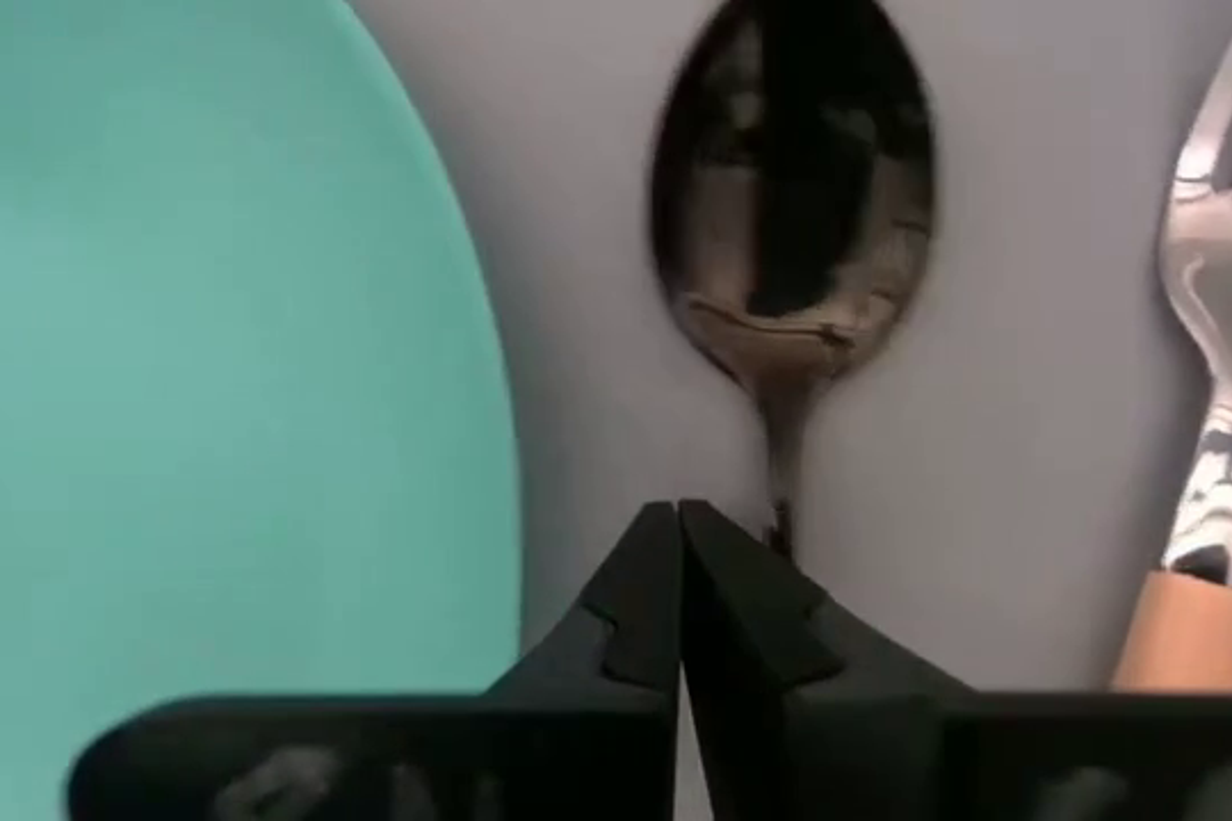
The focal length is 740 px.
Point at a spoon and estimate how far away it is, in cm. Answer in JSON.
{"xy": [795, 156], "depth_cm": 10.2}
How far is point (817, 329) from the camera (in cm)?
10.2
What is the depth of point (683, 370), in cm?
11.0
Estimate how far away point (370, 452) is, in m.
0.119
